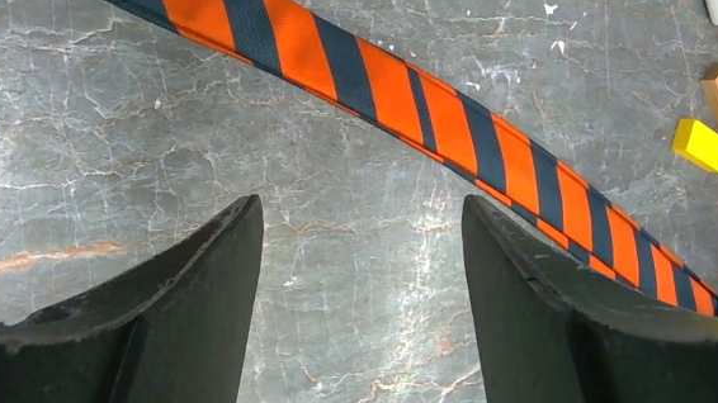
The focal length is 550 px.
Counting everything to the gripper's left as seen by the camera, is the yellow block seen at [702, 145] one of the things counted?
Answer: no
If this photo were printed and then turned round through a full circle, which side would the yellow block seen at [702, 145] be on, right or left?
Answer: right
